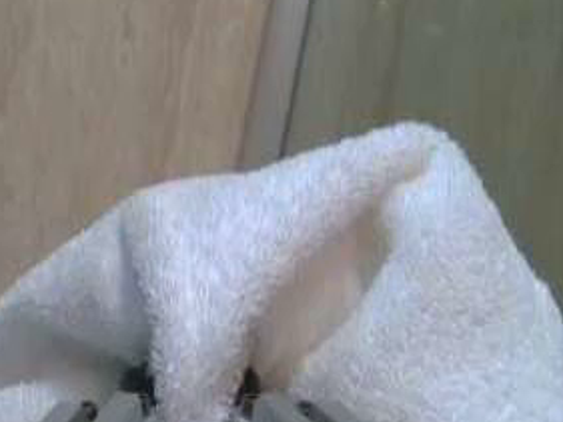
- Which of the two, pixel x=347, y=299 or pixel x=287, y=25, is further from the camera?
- That would be pixel x=287, y=25.
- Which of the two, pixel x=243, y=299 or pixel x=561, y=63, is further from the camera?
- That would be pixel x=561, y=63.
